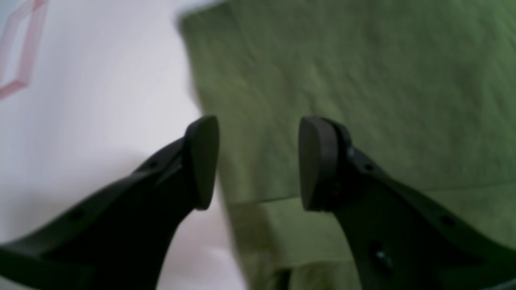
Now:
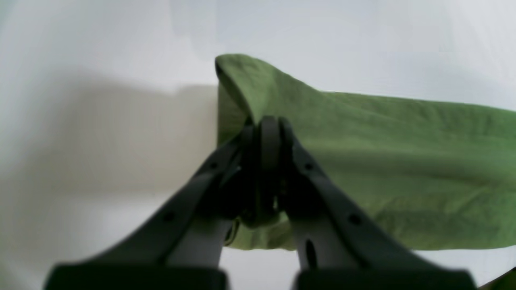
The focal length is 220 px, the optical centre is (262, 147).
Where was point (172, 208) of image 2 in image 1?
on the gripper
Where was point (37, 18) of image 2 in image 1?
[80, 154]
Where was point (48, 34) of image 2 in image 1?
[88, 165]
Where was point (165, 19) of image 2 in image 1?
[162, 120]
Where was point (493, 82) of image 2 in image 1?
out of view
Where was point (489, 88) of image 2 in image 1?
out of view
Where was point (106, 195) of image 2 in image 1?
out of view
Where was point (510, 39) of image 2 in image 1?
out of view
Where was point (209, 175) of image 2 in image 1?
on the gripper
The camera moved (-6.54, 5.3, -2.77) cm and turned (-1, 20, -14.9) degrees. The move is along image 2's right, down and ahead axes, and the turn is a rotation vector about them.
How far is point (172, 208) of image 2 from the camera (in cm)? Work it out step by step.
Same point in image 1: it moves with the camera, so can't triangulate
Depth ≈ 6.5 cm
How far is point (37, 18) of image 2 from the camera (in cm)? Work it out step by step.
Same point in image 1: (80, 154)
Lens distortion: too large to triangulate
Depth ≈ 17.7 cm
